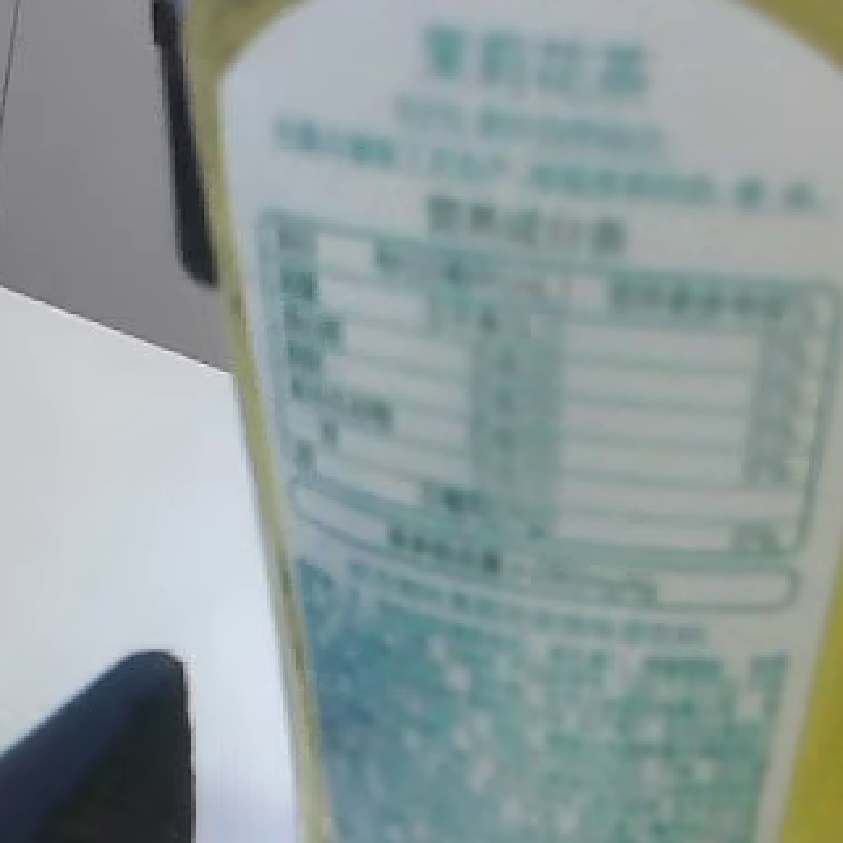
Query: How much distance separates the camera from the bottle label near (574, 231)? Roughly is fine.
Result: 7 cm.
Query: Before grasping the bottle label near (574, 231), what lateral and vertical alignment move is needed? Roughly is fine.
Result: Right: 0 cm, up: 6 cm.
